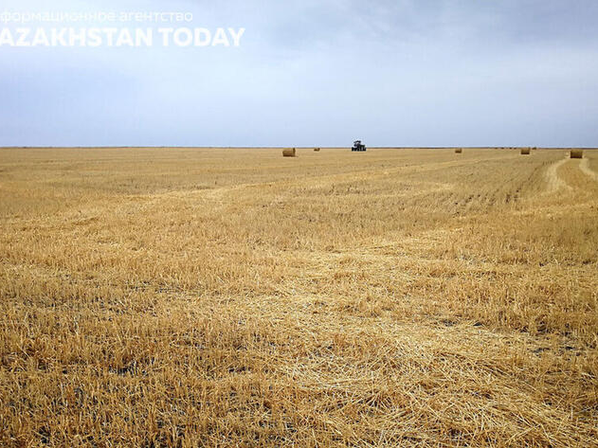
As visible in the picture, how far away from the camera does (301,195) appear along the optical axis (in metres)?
15.3

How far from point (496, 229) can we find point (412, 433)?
23.8 feet

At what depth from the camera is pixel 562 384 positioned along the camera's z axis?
3192 mm

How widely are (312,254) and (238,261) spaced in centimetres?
143

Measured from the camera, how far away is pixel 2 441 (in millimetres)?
2718

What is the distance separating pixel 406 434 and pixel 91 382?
252 cm

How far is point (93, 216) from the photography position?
11.4 m

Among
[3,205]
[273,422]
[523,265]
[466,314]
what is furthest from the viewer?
[3,205]

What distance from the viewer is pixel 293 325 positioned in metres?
4.39

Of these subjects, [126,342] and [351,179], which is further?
[351,179]

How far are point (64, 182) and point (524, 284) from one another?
70.8 feet

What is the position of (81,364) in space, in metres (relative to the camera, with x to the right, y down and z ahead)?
(-1.96, 1.27, 3.62)

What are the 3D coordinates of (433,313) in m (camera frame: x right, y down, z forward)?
(1.63, 1.09, 4.65)

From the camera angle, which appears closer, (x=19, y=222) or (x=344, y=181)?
(x=19, y=222)

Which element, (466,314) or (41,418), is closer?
(41,418)

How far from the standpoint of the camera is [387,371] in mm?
3476

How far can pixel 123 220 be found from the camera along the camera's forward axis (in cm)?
1058

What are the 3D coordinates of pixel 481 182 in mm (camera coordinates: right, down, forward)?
(9157, -2085, 19174)

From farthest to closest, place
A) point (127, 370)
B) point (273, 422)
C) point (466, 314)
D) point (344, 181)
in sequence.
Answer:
point (344, 181) > point (466, 314) > point (127, 370) > point (273, 422)

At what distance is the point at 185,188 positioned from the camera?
18213mm

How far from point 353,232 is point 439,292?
3.87 metres

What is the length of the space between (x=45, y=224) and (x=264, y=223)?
571 cm

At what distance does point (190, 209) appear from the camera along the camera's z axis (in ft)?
40.2
